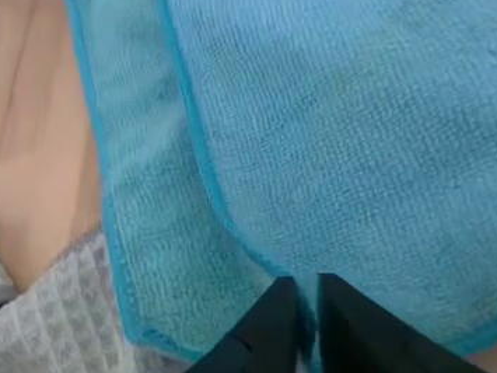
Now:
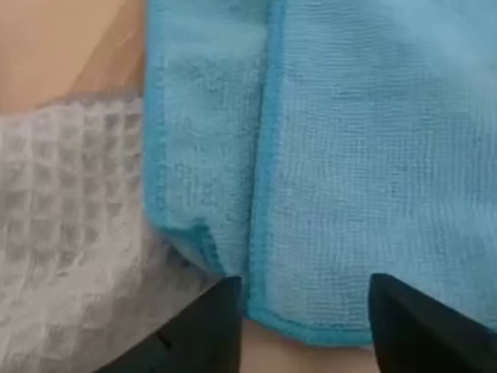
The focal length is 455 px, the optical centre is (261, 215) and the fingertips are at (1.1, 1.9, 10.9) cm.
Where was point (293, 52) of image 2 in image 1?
[209, 114]
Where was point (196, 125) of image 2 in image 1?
[151, 228]
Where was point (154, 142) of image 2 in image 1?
[117, 266]
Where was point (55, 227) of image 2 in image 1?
[81, 368]
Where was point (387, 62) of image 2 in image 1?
[291, 78]
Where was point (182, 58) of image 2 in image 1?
[125, 174]
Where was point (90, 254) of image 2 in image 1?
out of view
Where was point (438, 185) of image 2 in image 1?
[389, 172]
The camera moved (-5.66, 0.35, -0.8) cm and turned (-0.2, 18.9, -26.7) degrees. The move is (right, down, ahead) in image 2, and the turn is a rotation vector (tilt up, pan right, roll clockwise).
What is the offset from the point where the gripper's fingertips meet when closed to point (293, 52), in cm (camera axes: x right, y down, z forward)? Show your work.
Same point in image 1: (209, 114)
Lens distortion: small
Corrected for the turn = (209, 114) rotated by (0.2, -18.9, 26.7) degrees = (109, 55)
Shift in x = 109 - 293 = -184 px
Pixels from centre = 109 - 261 = -152 px
Depth = (focal length * move right - pixels from centre * move ahead) / shift = (455 * (-5.66) - (-152) * (-0.8)) / (-184) = (-2575.3 - 121.6) / (-184) = -2696.9 / (-184) = 14.7 cm
Right of the camera = (x - centre x) * depth / focal length = (293 - 261) * 14.7 / 455 = 1.0 cm
Down from the camera = (y - centre y) * depth / focal length = (52 - 215) * 14.7 / 455 = -5.3 cm
From the fingertips = (right, down, depth) - fingertips = (1.0, -5.3, 14.7) - (1.1, 1.9, 10.9) = (-0.1, -7.2, 3.8) cm
Between the fingers? no
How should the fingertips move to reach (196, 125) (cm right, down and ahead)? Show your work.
Same point in image 1: (151, 228)
Lens distortion: small
Corrected for the turn = (151, 228) rotated by (0.2, -18.9, 26.7) degrees = (-15, 132)
Shift in x = -15 - 196 = -211 px
Pixels from centre = -15 - 261 = -276 px
Depth = (focal length * move right - pixels from centre * move ahead) / shift = (455 * (-5.66) - (-276) * (-0.8)) / (-211) = (-2575.3 - 220.8) / (-211) = -2796.1 / (-211) = 13.3 cm
Right of the camera = (x - centre x) * depth / focal length = (196 - 261) * 13.3 / 455 = -1.9 cm
Down from the camera = (y - centre y) * depth / focal length = (125 - 215) * 13.3 / 455 = -2.6 cm
From the fingertips = (right, down, depth) - fingertips = (-1.9, -2.6, 13.3) - (1.1, 1.9, 10.9) = (-3.0, -4.5, 2.4) cm
Between the fingers? no
